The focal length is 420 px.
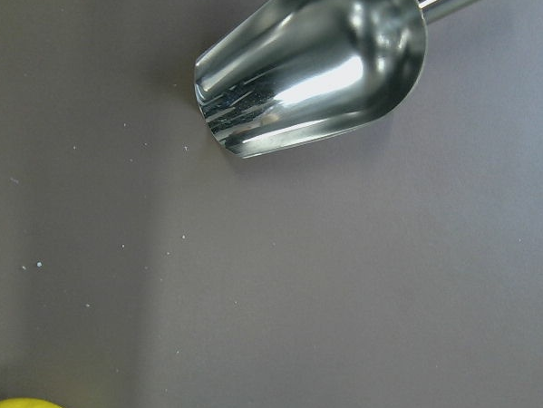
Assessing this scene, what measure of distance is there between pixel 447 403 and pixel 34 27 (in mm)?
412

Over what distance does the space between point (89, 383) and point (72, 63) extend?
230 mm

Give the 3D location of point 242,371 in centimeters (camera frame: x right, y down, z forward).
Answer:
(-2.2, 12.7, 32.0)

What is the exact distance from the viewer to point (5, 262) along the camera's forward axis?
29.5 cm

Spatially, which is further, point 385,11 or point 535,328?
point 535,328

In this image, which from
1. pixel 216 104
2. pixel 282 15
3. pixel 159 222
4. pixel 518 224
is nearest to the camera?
pixel 282 15

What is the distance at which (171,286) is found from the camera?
1.007ft

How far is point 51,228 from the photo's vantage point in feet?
0.966

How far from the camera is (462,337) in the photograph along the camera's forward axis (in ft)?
1.085

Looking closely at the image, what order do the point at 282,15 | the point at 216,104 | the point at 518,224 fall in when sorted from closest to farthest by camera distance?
1. the point at 282,15
2. the point at 216,104
3. the point at 518,224

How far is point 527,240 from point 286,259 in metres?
0.187

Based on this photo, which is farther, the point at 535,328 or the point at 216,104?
the point at 535,328

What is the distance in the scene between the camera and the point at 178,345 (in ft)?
1.029

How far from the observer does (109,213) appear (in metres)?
0.296

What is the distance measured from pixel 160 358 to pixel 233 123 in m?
0.182

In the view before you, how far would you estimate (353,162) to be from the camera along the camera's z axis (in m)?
0.305

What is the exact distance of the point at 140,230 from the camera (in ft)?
0.983

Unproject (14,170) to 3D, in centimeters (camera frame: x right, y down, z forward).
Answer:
(-17.6, -2.3, 28.7)

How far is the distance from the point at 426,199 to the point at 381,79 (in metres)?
0.099

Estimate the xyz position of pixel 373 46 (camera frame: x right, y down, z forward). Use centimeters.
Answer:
(6.5, -10.0, 26.6)

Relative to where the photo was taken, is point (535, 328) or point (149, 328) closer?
point (149, 328)

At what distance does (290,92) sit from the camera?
271 millimetres

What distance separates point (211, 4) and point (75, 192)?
16.0cm
